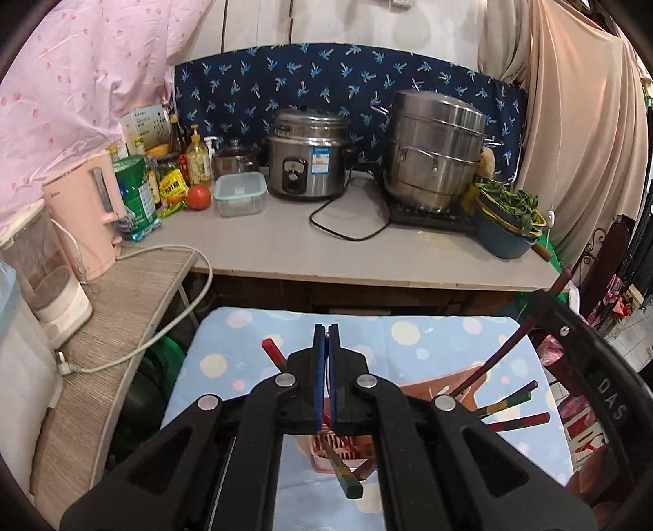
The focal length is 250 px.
(1) Please report the distance between the lens and the point at (454, 273). A rough figure will do. Reply in plain English.
Solution: That's 21 inches.
(2) Estimate how far from the lens the navy leaf-print cloth at (347, 77) is. A rough figure will do. Reply in plain English.
Solution: About 28 inches from the camera.
(3) Give me the range from the camera to the point at (358, 155). A rough figure will do. Reply in plain English.
Solution: Looks like 37 inches.
(4) which of the point at (416, 219) and the point at (289, 457) does the camera see from farther away
Reply in plain English.
Solution: The point at (416, 219) is farther.
